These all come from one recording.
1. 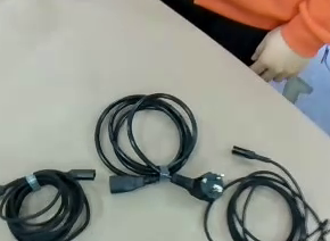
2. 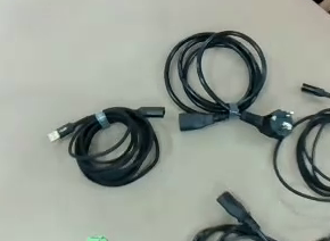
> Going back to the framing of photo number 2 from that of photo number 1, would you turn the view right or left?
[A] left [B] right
[A] left
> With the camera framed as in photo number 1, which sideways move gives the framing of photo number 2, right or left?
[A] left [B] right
[A] left
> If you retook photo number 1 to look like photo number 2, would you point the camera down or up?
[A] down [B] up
[A] down
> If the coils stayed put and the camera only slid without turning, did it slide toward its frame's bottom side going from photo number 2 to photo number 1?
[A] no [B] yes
[A] no
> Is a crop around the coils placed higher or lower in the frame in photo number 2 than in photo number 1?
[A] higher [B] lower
[A] higher
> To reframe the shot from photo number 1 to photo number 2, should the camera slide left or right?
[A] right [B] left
[B] left
